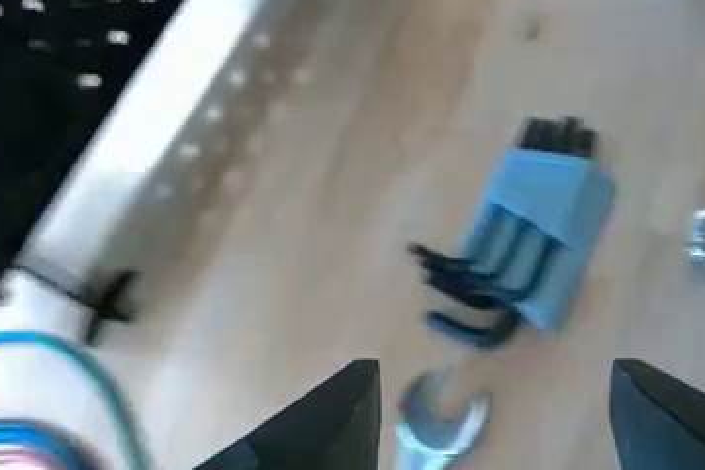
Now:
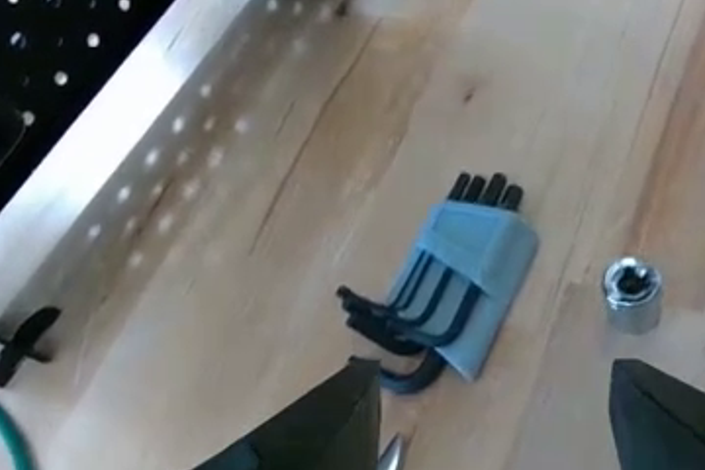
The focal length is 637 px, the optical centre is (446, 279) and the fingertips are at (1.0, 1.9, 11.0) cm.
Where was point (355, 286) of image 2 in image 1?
[427, 241]
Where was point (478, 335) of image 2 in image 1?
[558, 288]
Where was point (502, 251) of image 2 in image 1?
[578, 200]
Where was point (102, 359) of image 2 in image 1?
[185, 316]
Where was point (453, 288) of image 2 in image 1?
[529, 241]
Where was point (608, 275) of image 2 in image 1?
[691, 224]
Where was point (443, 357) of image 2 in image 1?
[520, 312]
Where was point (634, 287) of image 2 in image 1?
out of view
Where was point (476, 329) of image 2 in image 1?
[556, 282]
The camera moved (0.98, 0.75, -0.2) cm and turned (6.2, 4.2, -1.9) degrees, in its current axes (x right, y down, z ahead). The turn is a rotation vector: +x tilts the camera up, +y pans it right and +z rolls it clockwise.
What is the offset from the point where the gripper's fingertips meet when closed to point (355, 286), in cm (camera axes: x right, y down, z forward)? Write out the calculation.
Same point in image 1: (427, 241)
Lens distortion: small
Corrected for the turn = (427, 241) rotated by (-6.2, -4.2, 1.9) degrees = (380, 309)
Shift in x = 380 - 355 = 25 px
Pixels from centre = 380 - 446 = -66 px
Depth = (focal length × move right - pixels from centre × move ahead) / shift = (637 × 0.98 - (-66) × (-0.2)) / 25 = (624.26 - 13.2) / 25 = 611.06 / 25 = 24.4 cm
Right of the camera = (x - centre x) × depth / focal length = (355 - 446) × 24.4 / 637 = -3.5 cm
Down from the camera = (y - centre y) × depth / focal length = (286 - 279) × 24.4 / 637 = 0.3 cm
Offset = (right, down, depth) - fingertips = (-3.5, 0.3, 24.4) - (1.0, 1.9, 11.0) = (-4.5, -1.6, 13.4) cm
Is that point where the fingertips would close? no
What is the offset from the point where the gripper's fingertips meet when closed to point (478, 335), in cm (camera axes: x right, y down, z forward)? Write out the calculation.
Same point in image 1: (558, 288)
Lens distortion: small
Corrected for the turn = (558, 288) rotated by (-6.2, -4.2, 1.9) degrees = (510, 360)
Shift in x = 510 - 478 = 32 px
Pixels from centre = 510 - 446 = 64 px
Depth = (focal length × move right - pixels from centre × move ahead) / shift = (637 × 0.98 - 64 × (-0.2)) / 32 = (624.26 - (-12.8)) / 32 = 637.06 / 32 = 19.9 cm
Right of the camera = (x - centre x) × depth / focal length = (478 - 446) × 19.9 / 637 = 1.0 cm
Down from the camera = (y - centre y) × depth / focal length = (335 - 279) × 19.9 / 637 = 1.7 cm
Offset = (right, down, depth) - fingertips = (1.0, 1.7, 19.9) - (1.0, 1.9, 11.0) = (0.0, -0.2, 8.9) cm
Is that point where the fingertips would close? no
